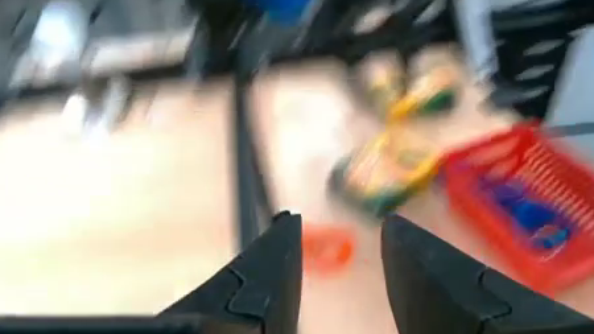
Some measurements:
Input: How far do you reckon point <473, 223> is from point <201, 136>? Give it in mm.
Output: Around 348 millimetres.
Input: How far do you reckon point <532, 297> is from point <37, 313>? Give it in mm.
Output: Around 437 millimetres.
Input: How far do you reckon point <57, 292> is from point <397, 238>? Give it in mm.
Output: Around 411 millimetres.
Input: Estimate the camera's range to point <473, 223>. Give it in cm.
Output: Around 39.1 centimetres.
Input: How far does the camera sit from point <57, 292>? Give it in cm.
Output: Around 40.3 centimetres.
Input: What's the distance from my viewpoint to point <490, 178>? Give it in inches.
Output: Around 16.8 inches.
